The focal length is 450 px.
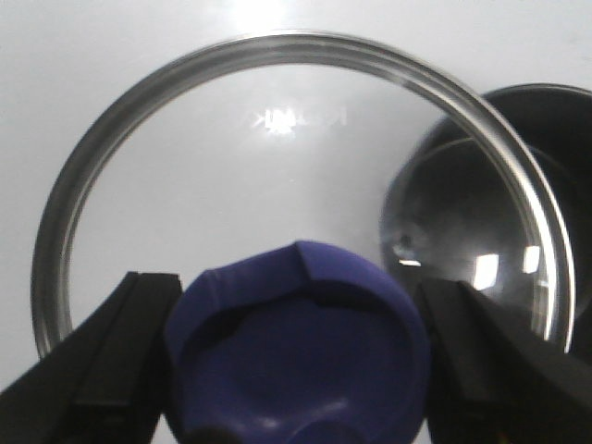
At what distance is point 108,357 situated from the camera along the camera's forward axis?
8.2 centimetres

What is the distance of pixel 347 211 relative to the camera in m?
0.337

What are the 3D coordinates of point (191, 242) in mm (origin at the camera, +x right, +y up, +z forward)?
(-79, -31, 340)

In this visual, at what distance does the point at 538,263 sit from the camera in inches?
6.41

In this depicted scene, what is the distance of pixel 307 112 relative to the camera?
343 millimetres

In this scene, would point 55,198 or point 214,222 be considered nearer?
point 55,198

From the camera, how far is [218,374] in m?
0.089

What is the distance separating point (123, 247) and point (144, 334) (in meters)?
0.272

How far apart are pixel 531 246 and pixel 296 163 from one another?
0.655ft

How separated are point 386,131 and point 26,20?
29.1 centimetres

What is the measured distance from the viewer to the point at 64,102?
1.148 ft

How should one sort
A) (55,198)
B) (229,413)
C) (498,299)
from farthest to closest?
(498,299) → (55,198) → (229,413)

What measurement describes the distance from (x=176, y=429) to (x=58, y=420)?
0.088 ft

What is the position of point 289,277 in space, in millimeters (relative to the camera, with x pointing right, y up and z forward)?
(-1, -15, 87)

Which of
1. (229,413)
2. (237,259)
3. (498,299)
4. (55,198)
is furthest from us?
(237,259)

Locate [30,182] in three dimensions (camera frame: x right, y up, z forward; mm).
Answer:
(-201, 14, 346)

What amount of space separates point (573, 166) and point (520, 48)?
0.096 meters

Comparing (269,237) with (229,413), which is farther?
(269,237)

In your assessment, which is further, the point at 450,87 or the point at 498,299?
the point at 498,299

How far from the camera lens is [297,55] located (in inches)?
6.06

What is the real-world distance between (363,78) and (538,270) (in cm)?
21.8

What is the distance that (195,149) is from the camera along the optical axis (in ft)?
1.130

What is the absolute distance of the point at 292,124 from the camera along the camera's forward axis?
1.125ft
